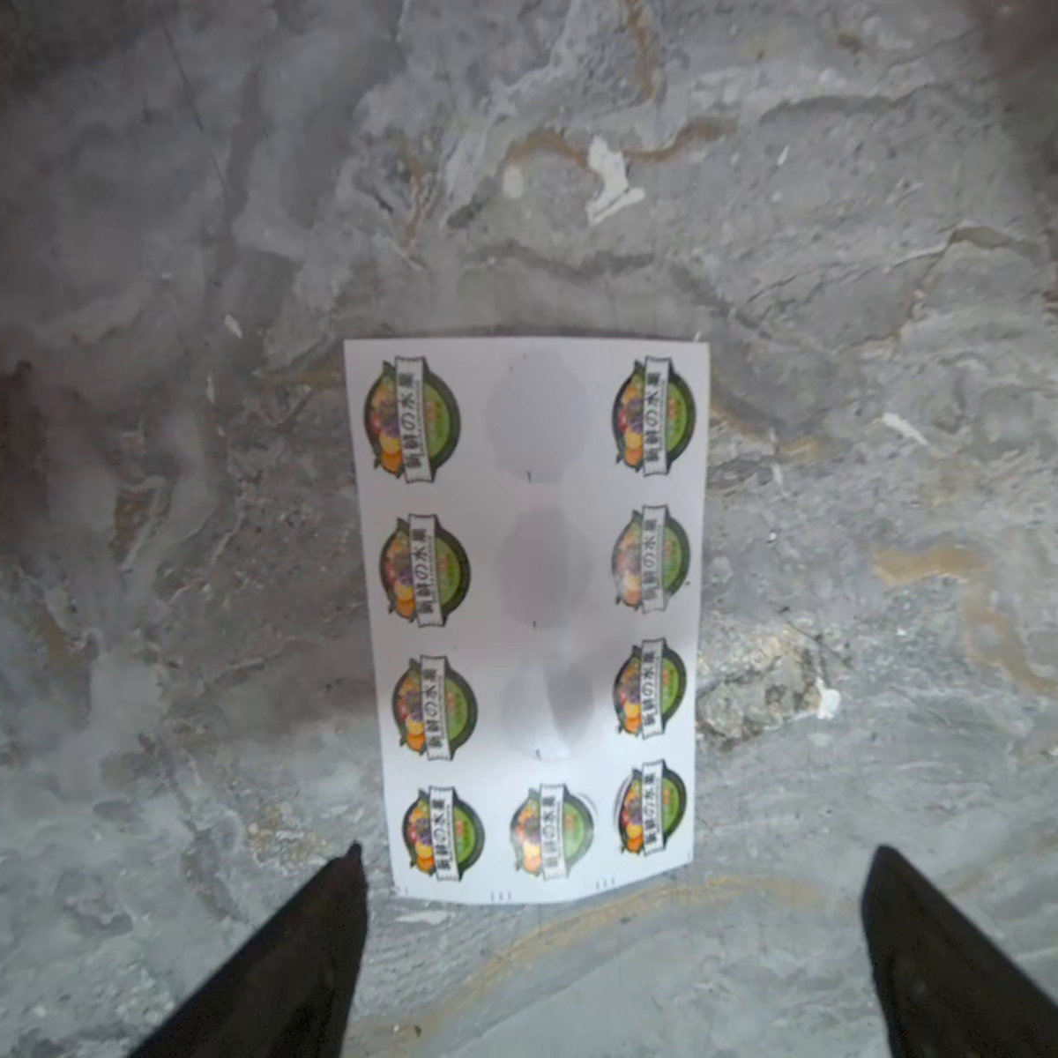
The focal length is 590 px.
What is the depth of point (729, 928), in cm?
15.9
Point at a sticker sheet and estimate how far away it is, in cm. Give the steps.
Position in the image: (525, 446)
Edges: (526, 339), (526, 902)
Size in pixels = 902 - 339 = 563 px
Physical size ≈ 12.4 cm
Depth = focal length × physical size / size in pixels = 590 × 12.4 / 563 = 13.0 cm
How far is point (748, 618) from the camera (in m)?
0.14
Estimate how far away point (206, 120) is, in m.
0.10
